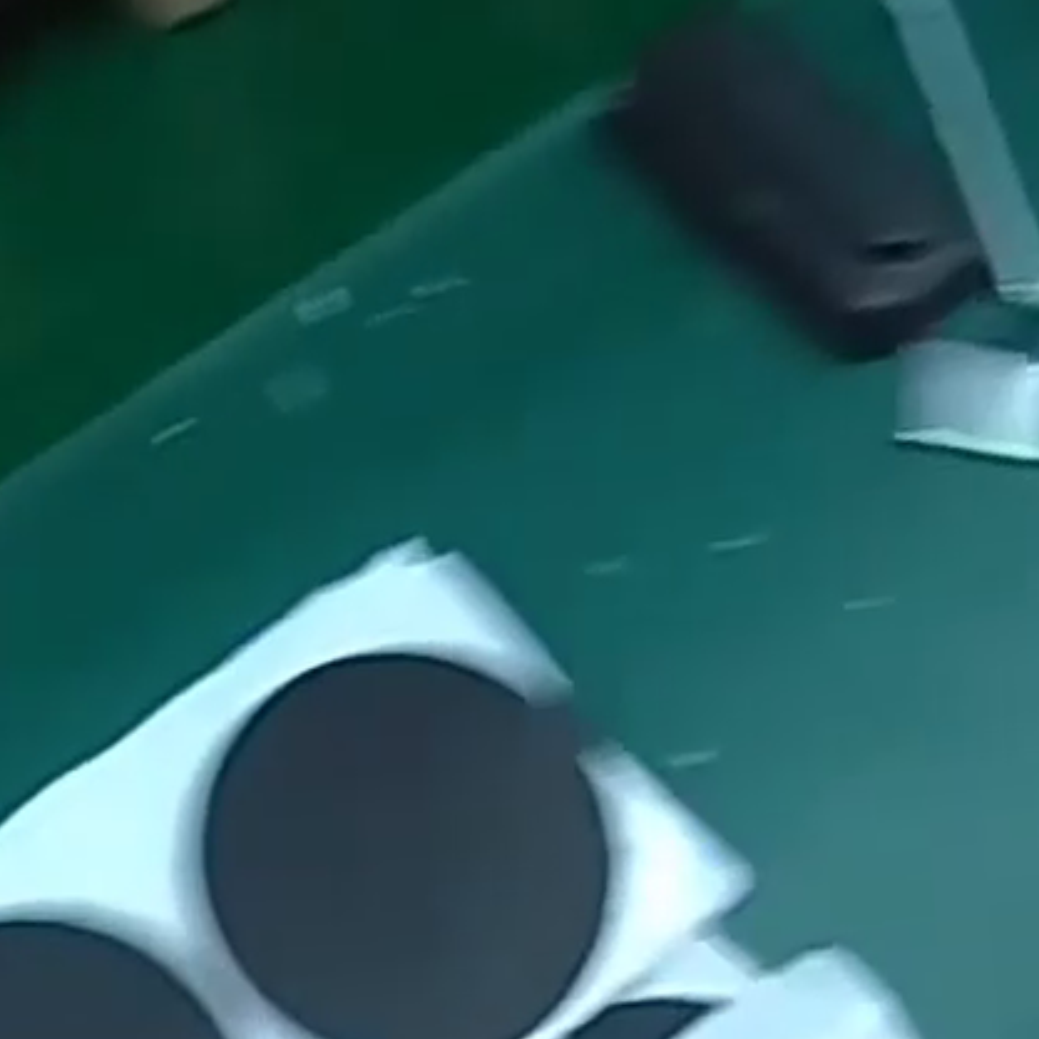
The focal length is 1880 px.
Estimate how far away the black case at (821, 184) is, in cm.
49.8
